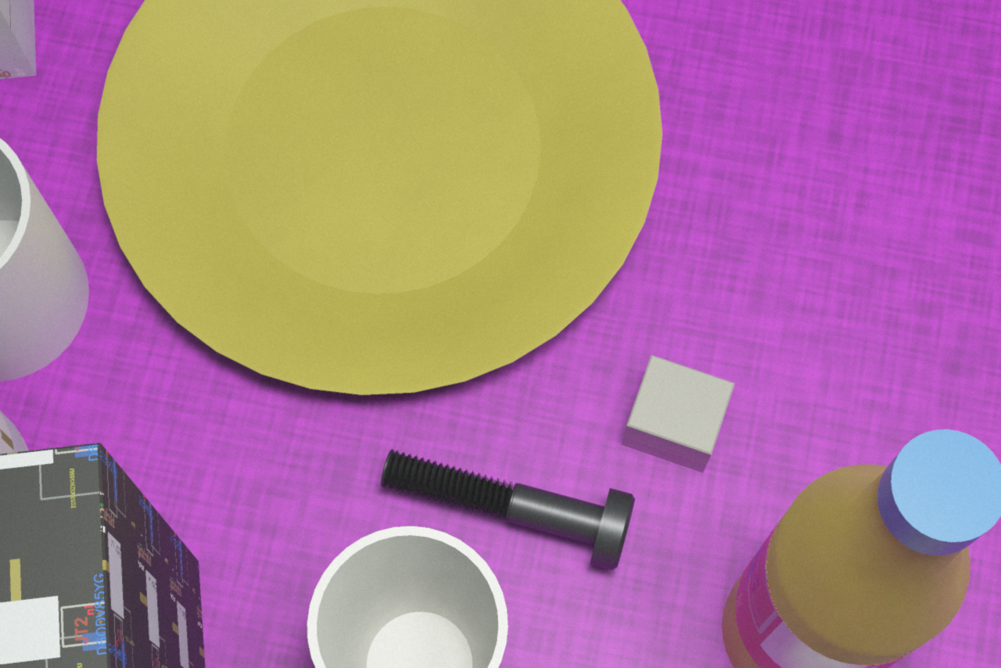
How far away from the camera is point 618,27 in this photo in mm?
719

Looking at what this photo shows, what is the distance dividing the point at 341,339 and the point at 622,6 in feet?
0.61

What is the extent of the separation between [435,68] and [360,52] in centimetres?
3.3

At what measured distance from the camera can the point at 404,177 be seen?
0.72 meters

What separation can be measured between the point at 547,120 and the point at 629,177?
49 mm

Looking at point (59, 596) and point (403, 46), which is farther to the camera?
point (403, 46)

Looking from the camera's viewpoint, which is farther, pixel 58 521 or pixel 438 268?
pixel 438 268

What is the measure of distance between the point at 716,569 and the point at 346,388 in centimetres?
16.2

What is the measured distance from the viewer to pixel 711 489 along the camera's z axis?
678 mm

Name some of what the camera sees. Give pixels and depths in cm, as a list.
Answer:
- block [677, 414]: 65.7 cm
- bolt [518, 504]: 65.2 cm

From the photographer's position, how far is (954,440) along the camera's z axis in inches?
17.52

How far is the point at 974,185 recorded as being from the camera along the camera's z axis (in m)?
0.72

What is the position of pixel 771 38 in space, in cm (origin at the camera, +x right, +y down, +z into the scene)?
(11.9, -12.9, 74.3)

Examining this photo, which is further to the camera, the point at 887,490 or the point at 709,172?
the point at 709,172

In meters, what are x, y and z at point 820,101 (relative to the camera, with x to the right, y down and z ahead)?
(0.138, -0.100, 0.734)

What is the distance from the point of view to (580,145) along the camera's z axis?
0.72 m

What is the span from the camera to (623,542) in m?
0.64

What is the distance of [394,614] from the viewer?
2.138 ft
